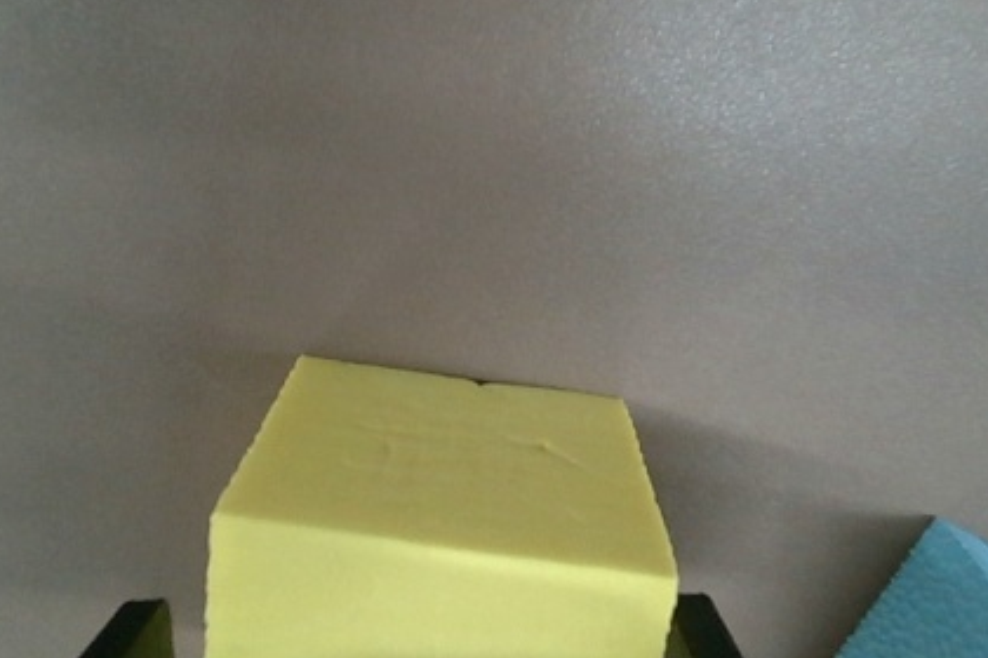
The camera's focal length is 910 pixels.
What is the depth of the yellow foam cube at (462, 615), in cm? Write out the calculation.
Physical span ≈ 5.9 cm
Edges: (207, 599), (665, 629)
Span in the image = √((665 − 207)² + (629 − 599)²) = 459 px
Depth = focal length × physical span ÷ span in the image = 910 × 5.9 ÷ 459 = 11.7 cm
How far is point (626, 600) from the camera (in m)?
0.117
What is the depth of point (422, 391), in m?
0.162
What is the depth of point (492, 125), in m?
0.158
